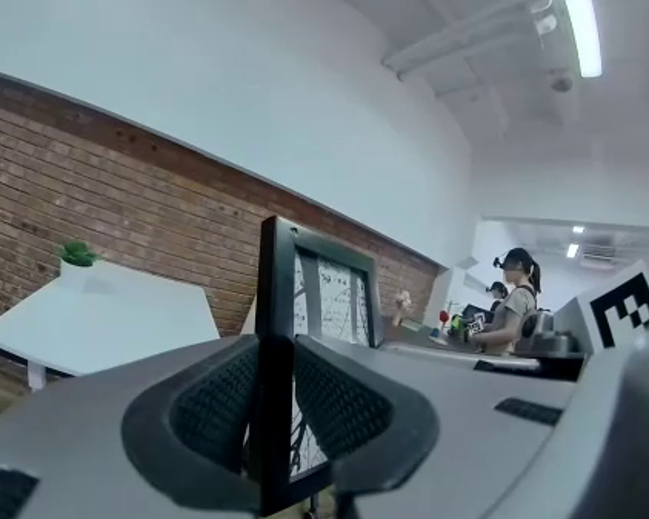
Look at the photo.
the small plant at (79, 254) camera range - 46.9 centimetres
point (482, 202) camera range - 266.1 centimetres
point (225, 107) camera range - 90.8 centimetres
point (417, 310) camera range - 268.7 centimetres
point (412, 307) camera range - 260.7 centimetres
